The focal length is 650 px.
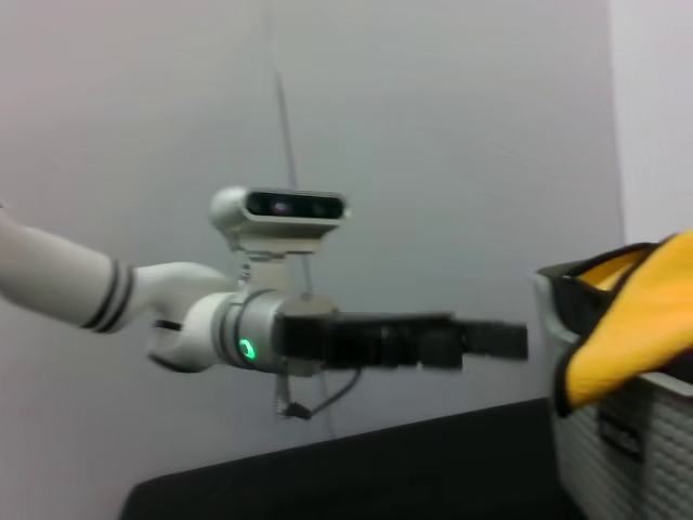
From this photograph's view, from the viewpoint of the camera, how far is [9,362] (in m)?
0.732

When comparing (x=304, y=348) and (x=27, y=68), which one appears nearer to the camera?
(x=304, y=348)

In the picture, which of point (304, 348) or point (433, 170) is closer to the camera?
point (304, 348)

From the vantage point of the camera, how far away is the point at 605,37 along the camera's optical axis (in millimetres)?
792

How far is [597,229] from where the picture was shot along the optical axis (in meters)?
0.801

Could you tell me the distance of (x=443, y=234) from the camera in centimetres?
78.5

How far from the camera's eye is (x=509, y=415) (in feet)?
2.370

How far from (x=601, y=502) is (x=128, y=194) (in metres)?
0.557

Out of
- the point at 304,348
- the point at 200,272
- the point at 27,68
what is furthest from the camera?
the point at 27,68

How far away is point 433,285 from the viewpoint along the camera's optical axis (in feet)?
2.586

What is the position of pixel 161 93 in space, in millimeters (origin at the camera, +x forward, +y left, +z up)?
(720, 209, 183)

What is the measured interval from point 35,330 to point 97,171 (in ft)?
0.624

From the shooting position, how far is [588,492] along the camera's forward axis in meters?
0.501

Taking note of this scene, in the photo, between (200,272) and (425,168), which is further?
(425,168)

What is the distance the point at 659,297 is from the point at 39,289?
0.415 metres

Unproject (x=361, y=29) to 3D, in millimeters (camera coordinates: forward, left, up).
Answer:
(750, -8, 264)

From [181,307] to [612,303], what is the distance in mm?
309

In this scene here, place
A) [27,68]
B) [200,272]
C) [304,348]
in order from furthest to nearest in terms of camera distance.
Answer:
[27,68] → [200,272] → [304,348]

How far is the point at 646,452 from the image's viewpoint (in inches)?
15.80

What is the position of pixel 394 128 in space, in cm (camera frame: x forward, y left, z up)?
(76.8, -4.8, 15.6)

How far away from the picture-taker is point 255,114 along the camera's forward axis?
743 mm

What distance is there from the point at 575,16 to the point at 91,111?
564 millimetres

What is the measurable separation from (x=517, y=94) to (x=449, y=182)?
13.0 centimetres
